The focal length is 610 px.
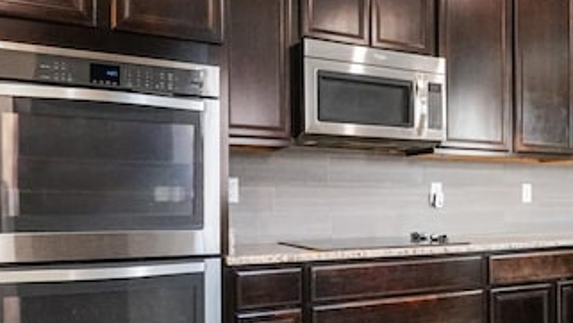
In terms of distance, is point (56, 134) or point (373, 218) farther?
point (373, 218)

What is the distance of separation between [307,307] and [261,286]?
21 centimetres

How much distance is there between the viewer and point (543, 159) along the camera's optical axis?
349 cm

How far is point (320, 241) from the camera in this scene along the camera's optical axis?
3.00 m

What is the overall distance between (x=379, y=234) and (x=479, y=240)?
553mm

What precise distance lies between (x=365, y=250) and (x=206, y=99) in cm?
88

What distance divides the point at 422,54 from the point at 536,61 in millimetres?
812

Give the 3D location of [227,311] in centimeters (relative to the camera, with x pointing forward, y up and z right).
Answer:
(229, -55, -21)

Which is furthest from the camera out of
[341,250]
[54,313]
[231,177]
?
[231,177]

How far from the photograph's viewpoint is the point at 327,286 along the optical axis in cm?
243

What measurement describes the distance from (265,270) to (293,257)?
12 centimetres

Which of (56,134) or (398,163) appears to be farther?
(398,163)

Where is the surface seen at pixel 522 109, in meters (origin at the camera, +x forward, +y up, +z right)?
(3.27, 0.29, 1.32)

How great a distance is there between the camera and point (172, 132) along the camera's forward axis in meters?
2.22

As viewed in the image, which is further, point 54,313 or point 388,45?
point 388,45

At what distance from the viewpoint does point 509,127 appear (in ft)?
10.6

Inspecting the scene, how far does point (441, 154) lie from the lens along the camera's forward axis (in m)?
3.18

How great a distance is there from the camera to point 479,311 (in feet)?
8.93

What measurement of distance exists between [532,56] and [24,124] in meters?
2.58

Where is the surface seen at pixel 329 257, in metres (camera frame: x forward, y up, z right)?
(2.44, -0.38, 0.18)

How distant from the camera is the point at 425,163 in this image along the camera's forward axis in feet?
11.2

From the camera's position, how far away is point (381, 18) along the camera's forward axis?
9.50ft

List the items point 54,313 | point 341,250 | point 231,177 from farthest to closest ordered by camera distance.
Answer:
point 231,177, point 341,250, point 54,313
